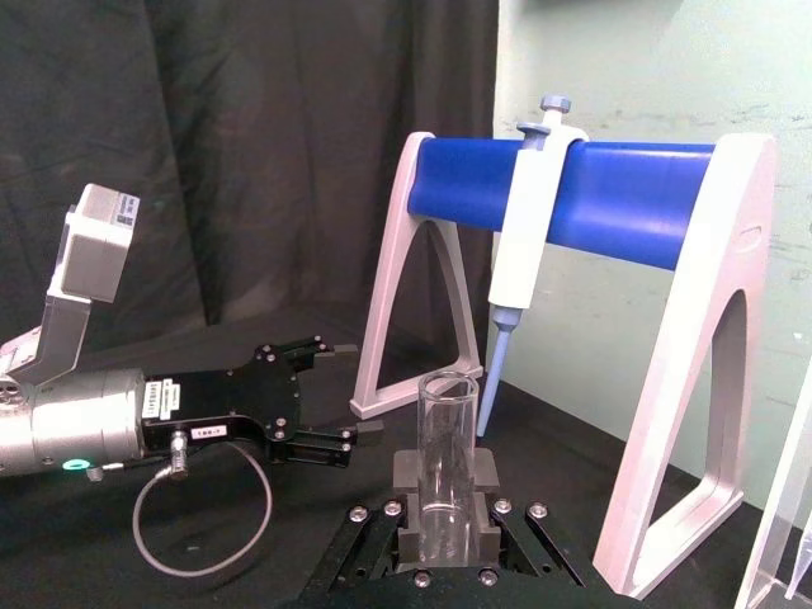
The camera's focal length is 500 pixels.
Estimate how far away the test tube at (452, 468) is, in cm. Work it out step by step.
True size ≈ 1.5 cm
Opposite edges: (419, 468), (474, 469)
Size in the image = √((474 − 419)² + (469 − 468)²) = 55 px
Distance from the camera = focal length × true size ÷ size in the image = 500 × 1.5 ÷ 55 = 13.6 cm
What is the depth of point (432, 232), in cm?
50.8
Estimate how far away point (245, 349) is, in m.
0.67
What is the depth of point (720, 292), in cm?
25.6
